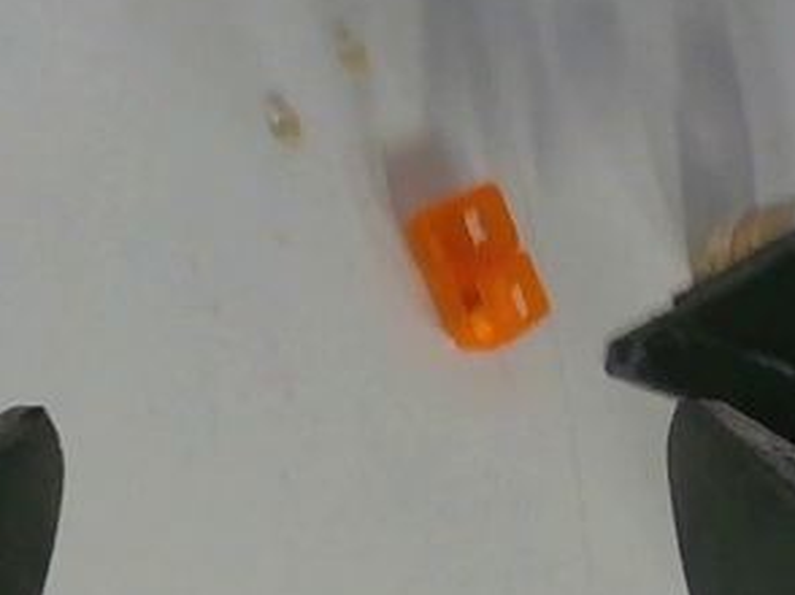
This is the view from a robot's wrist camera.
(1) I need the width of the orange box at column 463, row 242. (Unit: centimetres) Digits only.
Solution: 4.0
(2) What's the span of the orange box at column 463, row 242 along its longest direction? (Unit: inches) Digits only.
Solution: 2.3
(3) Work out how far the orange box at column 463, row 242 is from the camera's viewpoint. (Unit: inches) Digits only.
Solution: 17.3
